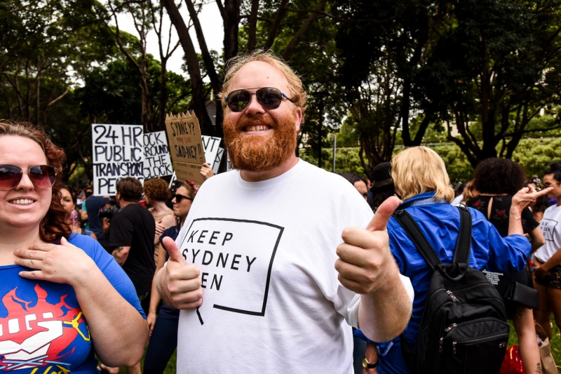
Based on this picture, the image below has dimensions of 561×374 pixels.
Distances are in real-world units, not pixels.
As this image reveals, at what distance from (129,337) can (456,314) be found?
4.66 feet

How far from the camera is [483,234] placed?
2516mm

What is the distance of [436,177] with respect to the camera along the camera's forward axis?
99.5 inches

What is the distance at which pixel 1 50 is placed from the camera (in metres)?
11.9

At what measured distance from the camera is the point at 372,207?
4.04 metres

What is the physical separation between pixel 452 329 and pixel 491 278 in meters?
0.88

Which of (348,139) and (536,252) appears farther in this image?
(348,139)

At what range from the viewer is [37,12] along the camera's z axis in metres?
10.0

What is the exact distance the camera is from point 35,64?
18.8 metres

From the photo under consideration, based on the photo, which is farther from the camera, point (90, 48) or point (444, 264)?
point (90, 48)

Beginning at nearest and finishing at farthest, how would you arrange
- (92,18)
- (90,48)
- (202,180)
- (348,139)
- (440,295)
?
(440,295) < (202,180) < (92,18) < (90,48) < (348,139)

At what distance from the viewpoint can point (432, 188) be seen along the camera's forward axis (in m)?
2.52

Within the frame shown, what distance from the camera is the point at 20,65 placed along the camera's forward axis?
1966 centimetres

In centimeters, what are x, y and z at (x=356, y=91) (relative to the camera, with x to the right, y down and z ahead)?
(244, -306, 1422)

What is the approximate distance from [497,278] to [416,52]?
11.6 m

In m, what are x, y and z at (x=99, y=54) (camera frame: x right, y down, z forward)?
(-6.89, -5.06, 16.94)

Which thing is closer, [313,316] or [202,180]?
[313,316]

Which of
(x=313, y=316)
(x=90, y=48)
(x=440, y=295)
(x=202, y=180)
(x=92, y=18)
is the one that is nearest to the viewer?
(x=313, y=316)

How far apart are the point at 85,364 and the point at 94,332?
0.15 meters

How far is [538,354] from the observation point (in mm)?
2990

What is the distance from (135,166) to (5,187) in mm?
5324

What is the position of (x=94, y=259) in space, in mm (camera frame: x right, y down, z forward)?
(-756, 296, 1802)

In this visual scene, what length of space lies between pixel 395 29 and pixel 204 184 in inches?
407
